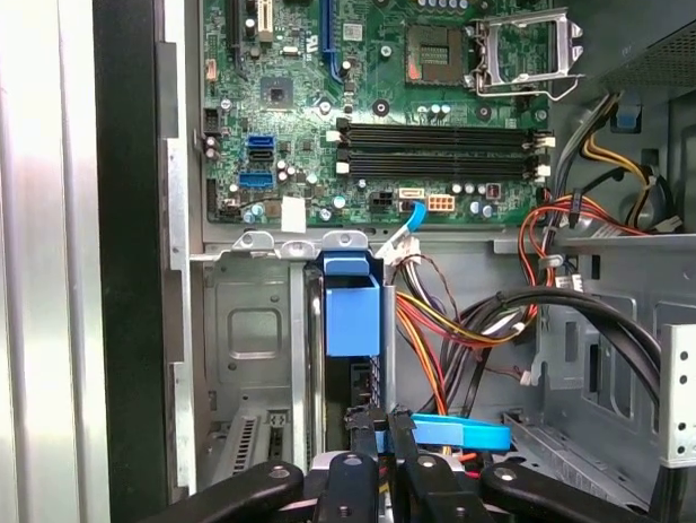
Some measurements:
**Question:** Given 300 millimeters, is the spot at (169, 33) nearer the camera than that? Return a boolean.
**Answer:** true

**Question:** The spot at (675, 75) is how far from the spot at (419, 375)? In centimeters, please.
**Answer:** Around 26 centimeters.

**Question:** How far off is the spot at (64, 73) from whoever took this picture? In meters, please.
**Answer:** 0.30 meters, roughly.

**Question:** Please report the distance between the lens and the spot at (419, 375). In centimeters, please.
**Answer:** About 33 centimeters.

